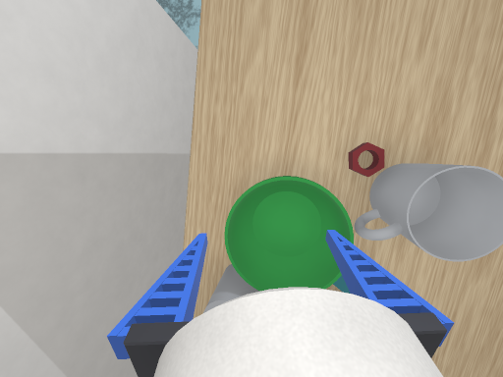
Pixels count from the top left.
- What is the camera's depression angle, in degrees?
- 78 deg
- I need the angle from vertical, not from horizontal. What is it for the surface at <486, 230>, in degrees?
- 1 deg
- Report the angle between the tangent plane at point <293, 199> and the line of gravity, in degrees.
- 90 deg
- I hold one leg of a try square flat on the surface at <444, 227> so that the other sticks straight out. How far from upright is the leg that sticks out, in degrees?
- 89 deg
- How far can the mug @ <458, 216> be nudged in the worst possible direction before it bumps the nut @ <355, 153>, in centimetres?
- 0.7 centimetres
